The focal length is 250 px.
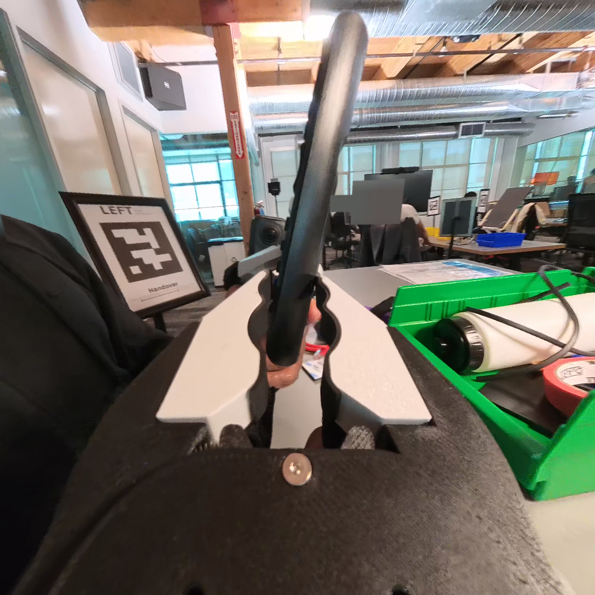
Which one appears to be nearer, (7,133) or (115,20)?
(7,133)

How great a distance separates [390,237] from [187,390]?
6.825ft

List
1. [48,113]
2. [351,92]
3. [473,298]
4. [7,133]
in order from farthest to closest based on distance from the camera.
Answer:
[48,113] → [7,133] → [473,298] → [351,92]

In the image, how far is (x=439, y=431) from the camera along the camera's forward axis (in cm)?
6.2

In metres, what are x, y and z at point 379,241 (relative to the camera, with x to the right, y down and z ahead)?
(0.647, -0.443, 1.978)

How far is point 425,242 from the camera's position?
240.4cm

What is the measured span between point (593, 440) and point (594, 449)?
1.2cm

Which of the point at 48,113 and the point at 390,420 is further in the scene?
the point at 48,113

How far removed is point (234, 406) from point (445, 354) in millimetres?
315

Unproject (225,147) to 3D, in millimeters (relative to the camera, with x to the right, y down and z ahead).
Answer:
(-1310, -2736, 4539)

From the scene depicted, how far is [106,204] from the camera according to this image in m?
0.592

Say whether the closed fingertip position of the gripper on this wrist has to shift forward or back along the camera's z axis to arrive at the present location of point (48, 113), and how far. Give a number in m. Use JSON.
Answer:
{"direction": "forward", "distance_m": 1.815}

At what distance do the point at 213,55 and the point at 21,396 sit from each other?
464.4 cm

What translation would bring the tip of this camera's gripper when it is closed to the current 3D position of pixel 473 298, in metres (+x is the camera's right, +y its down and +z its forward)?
(0.242, 0.016, 0.186)

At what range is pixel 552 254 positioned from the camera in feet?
12.366

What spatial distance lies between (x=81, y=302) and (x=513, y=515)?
41.0cm

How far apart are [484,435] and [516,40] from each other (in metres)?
5.880

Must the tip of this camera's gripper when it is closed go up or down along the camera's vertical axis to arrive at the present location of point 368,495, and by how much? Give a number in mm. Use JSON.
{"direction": "down", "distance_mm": 52}

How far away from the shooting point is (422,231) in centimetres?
233.2

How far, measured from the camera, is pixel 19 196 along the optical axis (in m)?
1.817

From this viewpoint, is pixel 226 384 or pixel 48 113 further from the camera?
pixel 48 113

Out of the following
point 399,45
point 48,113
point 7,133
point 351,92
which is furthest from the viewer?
point 399,45

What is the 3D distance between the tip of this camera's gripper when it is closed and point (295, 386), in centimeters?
20.2

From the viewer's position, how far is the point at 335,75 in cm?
12.1

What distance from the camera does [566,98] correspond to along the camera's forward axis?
14.614ft

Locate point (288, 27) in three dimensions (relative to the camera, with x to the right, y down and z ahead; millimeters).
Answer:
(-96, -2757, 2546)

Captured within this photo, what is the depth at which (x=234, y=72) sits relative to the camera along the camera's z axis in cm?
257.7
